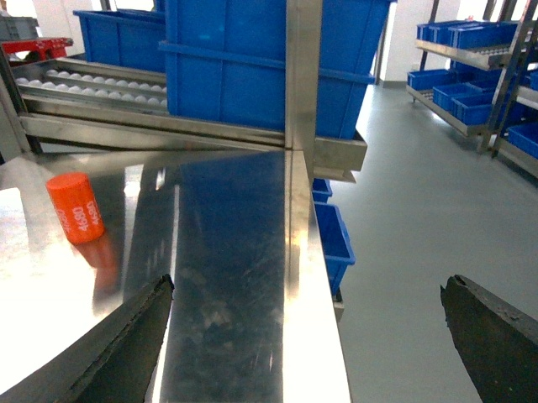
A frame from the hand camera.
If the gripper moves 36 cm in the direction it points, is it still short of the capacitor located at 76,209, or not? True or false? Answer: false
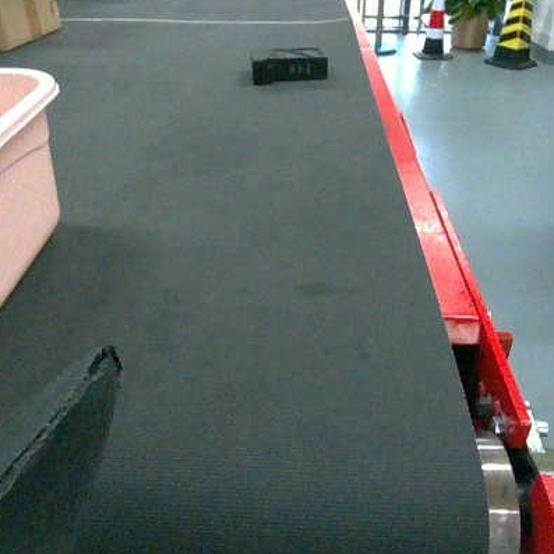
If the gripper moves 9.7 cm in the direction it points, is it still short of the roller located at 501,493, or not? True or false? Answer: true
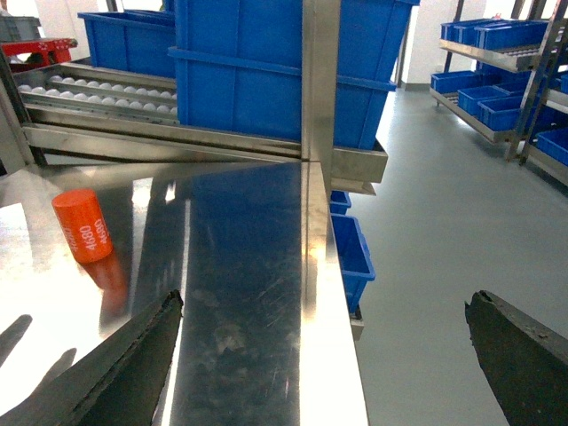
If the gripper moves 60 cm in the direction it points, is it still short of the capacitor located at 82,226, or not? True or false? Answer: false
